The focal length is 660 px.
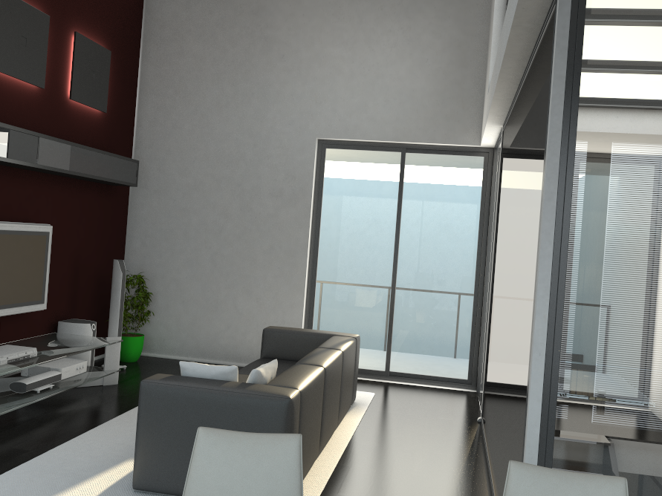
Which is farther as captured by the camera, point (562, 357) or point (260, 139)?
point (260, 139)

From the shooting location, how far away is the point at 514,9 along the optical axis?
3161 millimetres

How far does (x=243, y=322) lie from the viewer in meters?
7.71

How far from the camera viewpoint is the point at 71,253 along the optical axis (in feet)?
22.6

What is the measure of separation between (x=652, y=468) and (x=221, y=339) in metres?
5.73

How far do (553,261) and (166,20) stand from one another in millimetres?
6544

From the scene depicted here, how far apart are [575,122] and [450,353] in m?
5.00

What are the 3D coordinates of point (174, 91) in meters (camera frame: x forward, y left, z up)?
(7.86, 1.87, 1.87)

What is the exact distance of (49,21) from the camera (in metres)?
6.12

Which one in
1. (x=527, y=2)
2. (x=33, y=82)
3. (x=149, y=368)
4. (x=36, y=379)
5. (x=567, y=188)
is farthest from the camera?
(x=149, y=368)

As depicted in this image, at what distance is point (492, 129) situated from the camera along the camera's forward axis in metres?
6.18

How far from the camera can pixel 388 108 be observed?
7.39 meters

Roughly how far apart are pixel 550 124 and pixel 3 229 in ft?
15.2

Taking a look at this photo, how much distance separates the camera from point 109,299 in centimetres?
772

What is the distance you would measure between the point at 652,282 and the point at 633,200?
13.5 inches

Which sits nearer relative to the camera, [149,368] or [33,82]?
[33,82]

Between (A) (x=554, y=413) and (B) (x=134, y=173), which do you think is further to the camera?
(B) (x=134, y=173)

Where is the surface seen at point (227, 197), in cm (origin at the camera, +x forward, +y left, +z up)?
(774, 121, 59)

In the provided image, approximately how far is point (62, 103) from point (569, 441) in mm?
5708

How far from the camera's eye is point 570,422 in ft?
8.88

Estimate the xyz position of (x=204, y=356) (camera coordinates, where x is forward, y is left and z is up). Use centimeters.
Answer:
(780, 148, -128)

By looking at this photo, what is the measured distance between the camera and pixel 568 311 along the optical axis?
2.71m

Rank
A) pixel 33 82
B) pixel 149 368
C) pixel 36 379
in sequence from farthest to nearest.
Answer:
pixel 149 368
pixel 33 82
pixel 36 379
